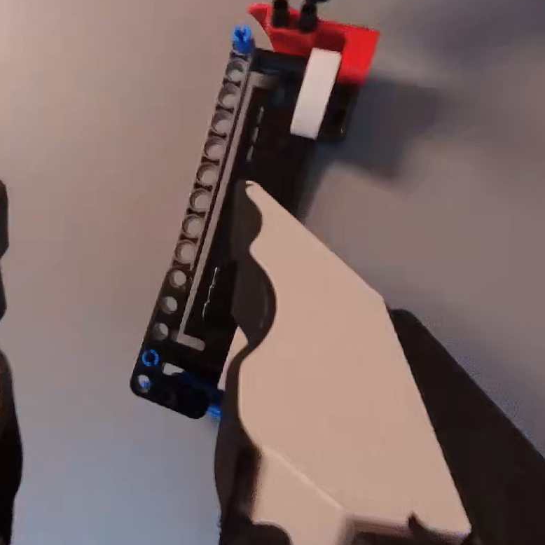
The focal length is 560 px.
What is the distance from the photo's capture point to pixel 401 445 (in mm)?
79

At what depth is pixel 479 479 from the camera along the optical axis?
0.254 feet

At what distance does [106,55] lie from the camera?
0.620ft

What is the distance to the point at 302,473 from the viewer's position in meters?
0.072

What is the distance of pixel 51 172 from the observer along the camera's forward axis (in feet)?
0.621

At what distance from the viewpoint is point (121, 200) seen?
7.51 inches

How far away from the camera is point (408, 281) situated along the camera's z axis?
19.4 cm
